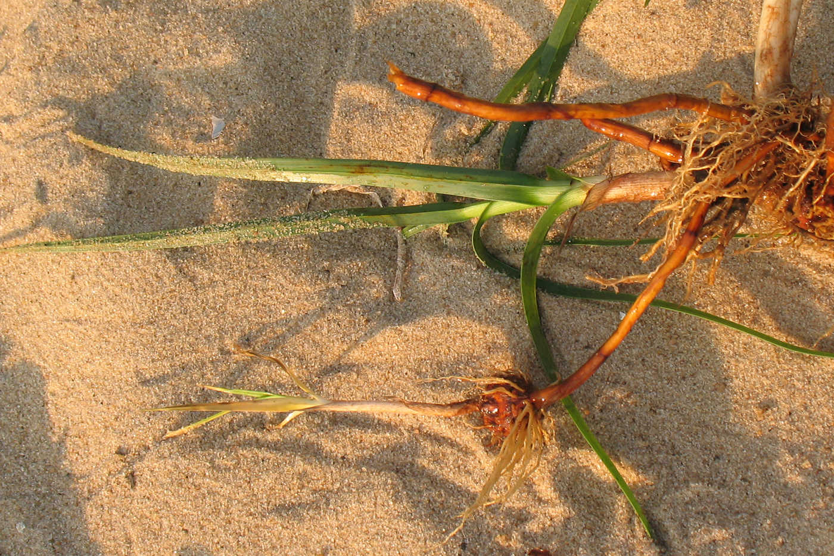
Give an estimate of the distance between the narrow grass-like leaf seen at <357, 175> and the red-brown stem seen at <558, 109>. In millimetres, please.
Answer:
73
How far from the camera would you say the red-brown stem seen at <558, 109> is in millimetres?
Answer:
227
Quick question, how long is the red-brown stem seen at <558, 109> in millimetres?
Answer:
111
I need the length of the narrow grass-like leaf seen at <357, 175>. In millimetres, please.
Answer:
178
What's the camera's distance to the narrow grass-like leaf seen at <357, 175> in millimetres?
Answer:
257
Tell me the width of the narrow grass-like leaf seen at <357, 175> in the real world. In millimetres, please.
Answer:
8
